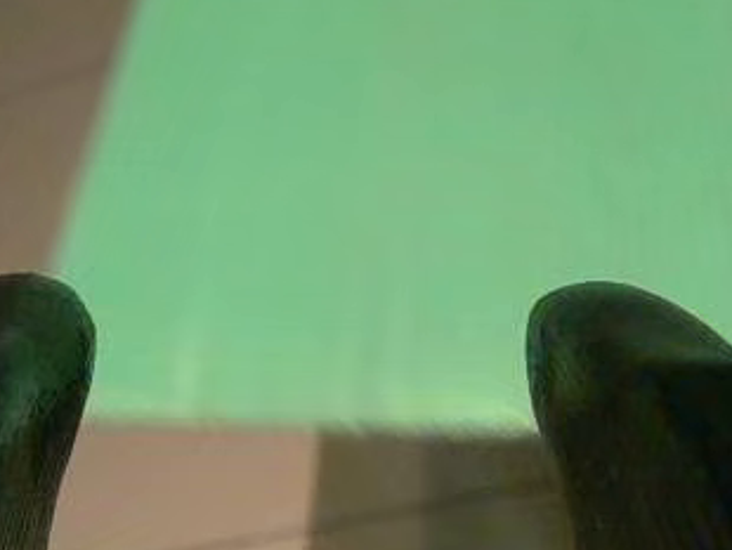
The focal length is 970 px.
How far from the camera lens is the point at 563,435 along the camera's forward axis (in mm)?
97

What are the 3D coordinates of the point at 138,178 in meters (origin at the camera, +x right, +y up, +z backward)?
(-0.057, 0.024, -0.236)

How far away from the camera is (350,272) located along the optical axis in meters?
0.206

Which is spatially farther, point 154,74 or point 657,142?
point 154,74

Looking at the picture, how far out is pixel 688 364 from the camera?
0.079 meters

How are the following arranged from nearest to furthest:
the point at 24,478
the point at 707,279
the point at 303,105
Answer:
1. the point at 24,478
2. the point at 707,279
3. the point at 303,105

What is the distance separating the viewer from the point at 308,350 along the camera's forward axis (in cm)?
19.6

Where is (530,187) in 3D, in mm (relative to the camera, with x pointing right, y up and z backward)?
(34, 18, -207)

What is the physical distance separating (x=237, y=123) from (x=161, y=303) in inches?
2.12

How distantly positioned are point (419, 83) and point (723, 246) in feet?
0.260

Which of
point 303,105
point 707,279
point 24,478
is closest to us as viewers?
point 24,478

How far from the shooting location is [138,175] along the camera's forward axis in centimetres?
23.6

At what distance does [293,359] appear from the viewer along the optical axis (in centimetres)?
19.6

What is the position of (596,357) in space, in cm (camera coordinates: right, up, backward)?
(2.0, -0.7, -8.7)

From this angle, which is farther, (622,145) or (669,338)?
(622,145)

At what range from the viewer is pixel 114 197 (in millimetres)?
234

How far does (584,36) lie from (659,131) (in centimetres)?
3.3

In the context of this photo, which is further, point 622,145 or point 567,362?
point 622,145

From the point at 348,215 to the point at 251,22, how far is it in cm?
7.7

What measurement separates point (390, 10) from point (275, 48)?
0.104 ft

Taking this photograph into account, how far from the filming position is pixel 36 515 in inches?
3.19

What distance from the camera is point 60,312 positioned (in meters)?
0.088

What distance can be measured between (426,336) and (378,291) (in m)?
0.015
